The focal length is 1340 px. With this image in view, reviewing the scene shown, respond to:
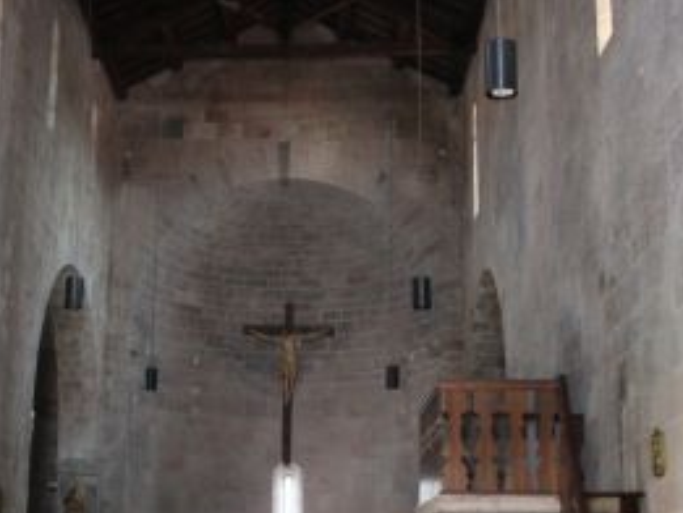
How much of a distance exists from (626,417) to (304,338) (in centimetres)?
1213

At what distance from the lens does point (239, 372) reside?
22.2 meters

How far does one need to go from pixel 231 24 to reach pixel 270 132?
1.83m

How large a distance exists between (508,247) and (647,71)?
651cm

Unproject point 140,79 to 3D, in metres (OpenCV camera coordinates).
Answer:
(-3.25, -2.83, 21.47)

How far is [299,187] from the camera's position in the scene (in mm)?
21569

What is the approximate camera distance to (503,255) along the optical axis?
639 inches

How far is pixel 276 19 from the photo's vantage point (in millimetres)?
21414

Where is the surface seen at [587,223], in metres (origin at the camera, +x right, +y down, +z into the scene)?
(2.07, -0.27, 11.42)

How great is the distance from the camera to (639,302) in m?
9.57

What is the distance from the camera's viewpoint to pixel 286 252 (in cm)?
2247

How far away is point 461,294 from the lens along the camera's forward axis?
2046 cm

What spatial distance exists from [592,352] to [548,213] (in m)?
2.47

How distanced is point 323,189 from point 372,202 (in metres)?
0.89

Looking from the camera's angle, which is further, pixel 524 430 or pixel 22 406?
pixel 22 406

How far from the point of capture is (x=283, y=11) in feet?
69.1

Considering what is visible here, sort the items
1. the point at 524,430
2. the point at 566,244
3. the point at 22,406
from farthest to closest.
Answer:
the point at 22,406 → the point at 566,244 → the point at 524,430

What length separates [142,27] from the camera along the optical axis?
19998mm

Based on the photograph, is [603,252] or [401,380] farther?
[401,380]

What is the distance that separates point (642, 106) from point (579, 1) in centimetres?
265

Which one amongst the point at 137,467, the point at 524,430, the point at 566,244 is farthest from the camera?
the point at 137,467

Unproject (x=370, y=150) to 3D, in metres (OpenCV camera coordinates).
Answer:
(0.44, -1.67, 21.22)
